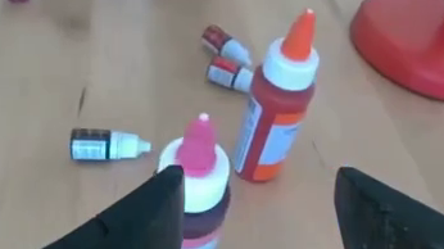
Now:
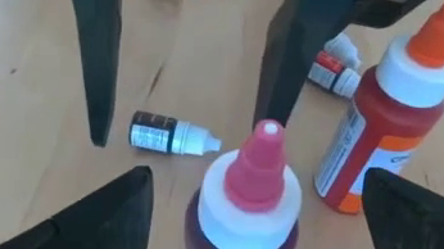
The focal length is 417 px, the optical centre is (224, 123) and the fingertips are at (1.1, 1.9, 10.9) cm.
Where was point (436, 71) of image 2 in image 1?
[303, 63]
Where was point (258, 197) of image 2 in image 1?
[200, 166]
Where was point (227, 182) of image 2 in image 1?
[178, 159]
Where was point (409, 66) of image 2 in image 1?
[284, 62]
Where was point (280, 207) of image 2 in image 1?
[215, 172]
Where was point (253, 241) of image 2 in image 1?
[199, 199]
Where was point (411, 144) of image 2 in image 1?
[296, 118]
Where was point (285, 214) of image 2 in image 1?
[219, 178]
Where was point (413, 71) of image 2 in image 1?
[287, 65]
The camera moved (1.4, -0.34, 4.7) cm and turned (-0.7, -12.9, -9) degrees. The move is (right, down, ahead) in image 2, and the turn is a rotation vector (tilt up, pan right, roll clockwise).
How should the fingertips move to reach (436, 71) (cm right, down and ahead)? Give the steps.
In image 1: (303, 63)
Lens distortion: small, but the point shifts too little to triangulate reliably
Estimated depth ≈ 14.9 cm
Right of the camera = (x − centre x) × depth ÷ focal length = (436 − 224) × 14.9 ÷ 417 = 7.6 cm
Down from the camera = (y − centre y) × depth ÷ focal length = (71 − 123) × 14.9 ÷ 417 = -1.9 cm
Offset = (right, down, depth) − fingertips = (7.6, -1.9, 14.9) − (1.1, 1.9, 10.9) = (6.5, -3.8, 4.0) cm
Between the fingers? no
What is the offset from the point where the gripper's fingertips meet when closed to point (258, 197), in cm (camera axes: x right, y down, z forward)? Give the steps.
In image 1: (200, 166)
Lens distortion: small
With the camera's turn undone = (200, 166) rotated by (0.7, 12.9, 9) degrees = (288, 164)
Disparity in y = 164 − 197 = -33 px
Pixels from centre = 164 − 123 = 41 px
Depth = (focal length × move down − pixels from centre × move ahead) ÷ disparity = (417 × (-0.34) − 41 × 4.7) ÷ (-33) = (-141.78 − 192.7) ÷ (-33) = -334.48 ÷ (-33) = 10.1 cm
Right of the camera = (x − centre x) × depth ÷ focal length = (258 − 224) × 10.1 ÷ 417 = 0.8 cm
Down from the camera = (y − centre y) × depth ÷ focal length = (197 − 123) × 10.1 ÷ 417 = 1.8 cm
Offset = (right, down, depth) − fingertips = (0.8, 1.8, 10.1) − (1.1, 1.9, 10.9) = (-0.3, -0.1, -0.8) cm
Between the fingers? yes
